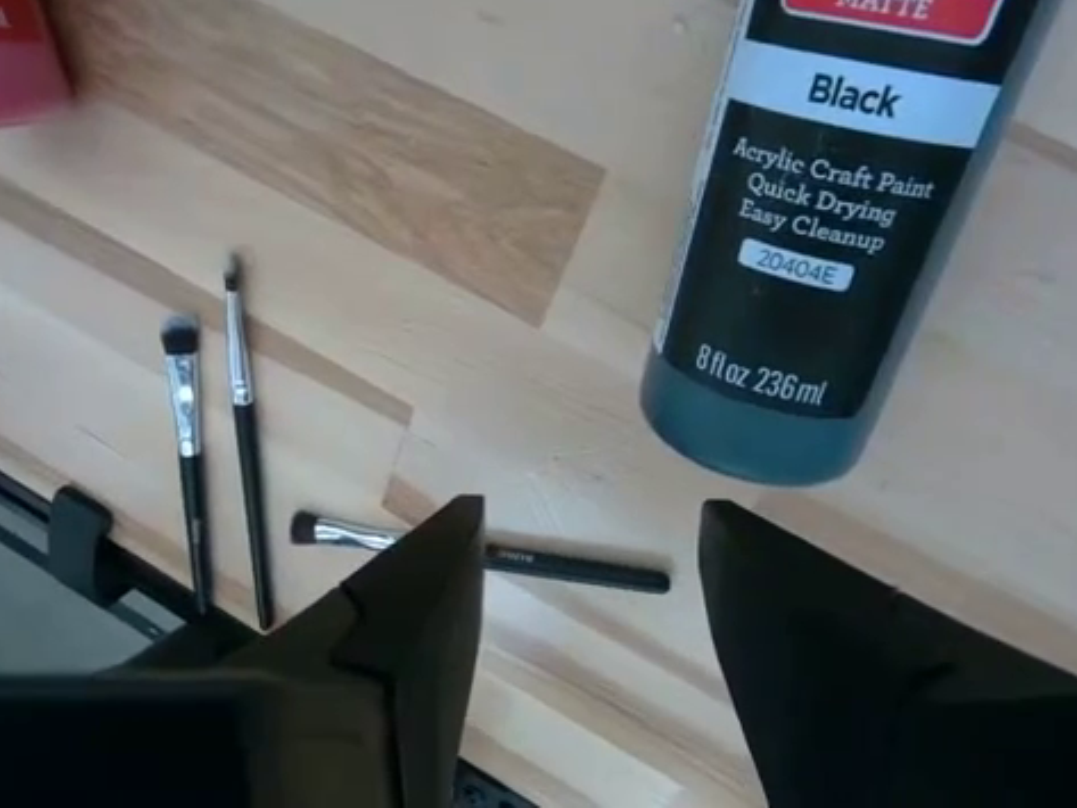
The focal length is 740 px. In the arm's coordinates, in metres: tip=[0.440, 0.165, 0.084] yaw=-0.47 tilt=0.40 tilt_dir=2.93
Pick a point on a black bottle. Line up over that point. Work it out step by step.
Black bottle: at (832, 194)
Going straight down, the gripper lands at: (667, 399)
Offset right in the picture ~ 0.023 m
Offset up in the picture ~ 0.042 m
Picture right, in the arm's axes = (cos(yaw), sin(yaw)) = (cos(-0.47), sin(-0.47)) = (0.892, -0.453)
Picture up, in the arm's axes = (-sin(yaw), cos(yaw)) = (0.453, 0.892)
Move = offset right * picture right + offset up * picture up = 0.023 * (0.892, -0.453) + 0.042 * (0.453, 0.892) = (0.040, 0.027) m
Target = tip + move = (0.440, 0.165) + (0.040, 0.027) = (0.480, 0.192) m
Length of the move = sqrt(0.040**2 + 0.027**2) = 0.048 m
Lined up before the move (within 0.02 m)? 0.048 >= 0.02, so no
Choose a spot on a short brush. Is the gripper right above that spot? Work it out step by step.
Short brush: at (577, 570)
Going straight down, the gripper lands at: (667, 399)
Offset right in the picture ~ -0.029 m
Offset up in the picture ~ -0.082 m
Picture right, in the arm's axes = (cos(yaw), sin(yaw)) = (cos(-0.47), sin(-0.47)) = (0.892, -0.453)
Picture up, in the arm's axes = (-sin(yaw), cos(yaw)) = (0.453, 0.892)
Move = offset right * picture right + offset up * picture up = -0.029 * (0.892, -0.453) + (-0.082) * (0.453, 0.892) = (-0.063, -0.060) m
Target = tip + move = (0.440, 0.165) + (-0.063, -0.060) = (0.377, 0.105) m
Length of the move = sqrt((-0.063)**2 + (-0.060)**2) = 0.087 m
Lined up (within 0.02 m)? 0.087 >= 0.02, so no
